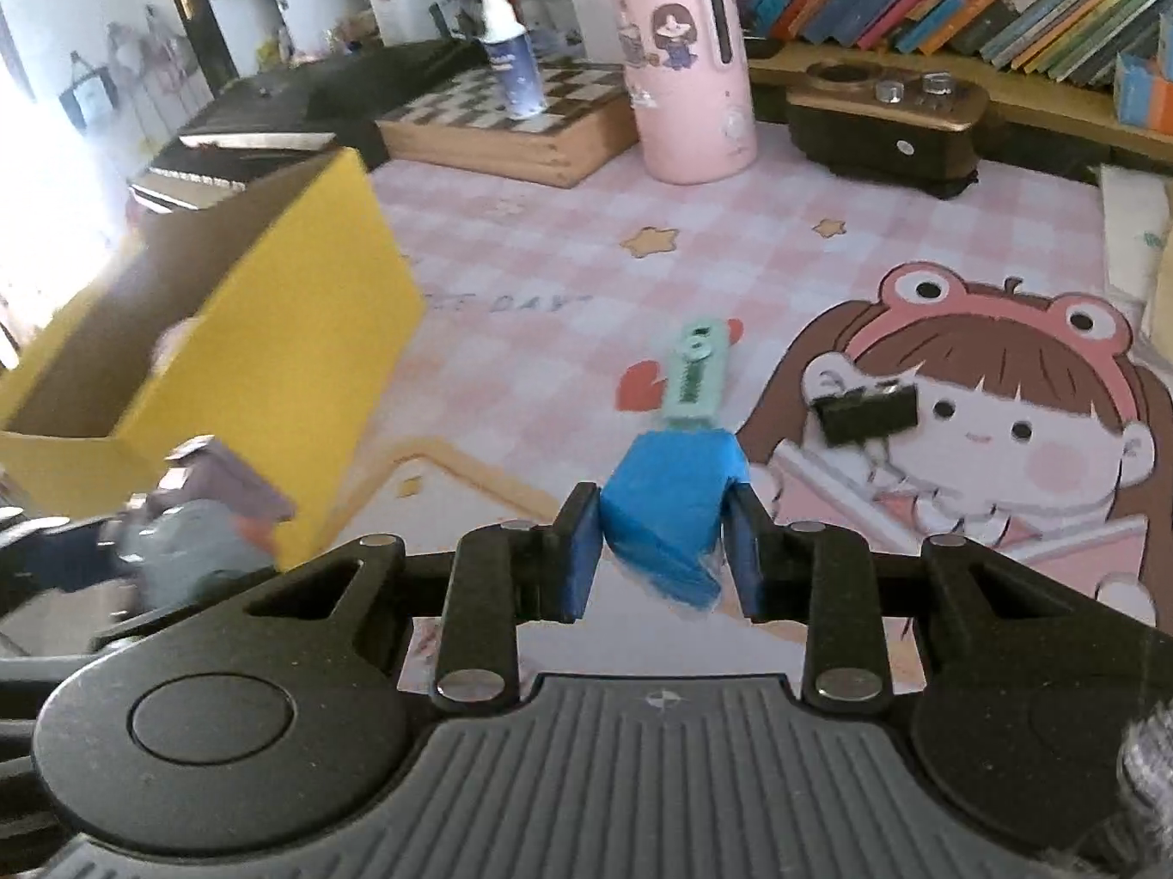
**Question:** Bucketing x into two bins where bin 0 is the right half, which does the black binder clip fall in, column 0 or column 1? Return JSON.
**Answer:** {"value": "column 0"}

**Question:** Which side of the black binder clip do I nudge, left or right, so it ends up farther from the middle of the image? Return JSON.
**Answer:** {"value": "left"}

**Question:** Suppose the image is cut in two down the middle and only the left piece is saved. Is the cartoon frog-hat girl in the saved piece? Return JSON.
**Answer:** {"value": "no"}

